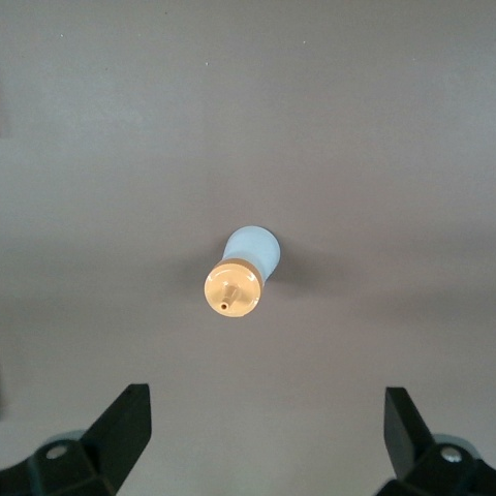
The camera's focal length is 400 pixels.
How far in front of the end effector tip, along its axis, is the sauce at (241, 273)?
Approximately 0.208 meters.
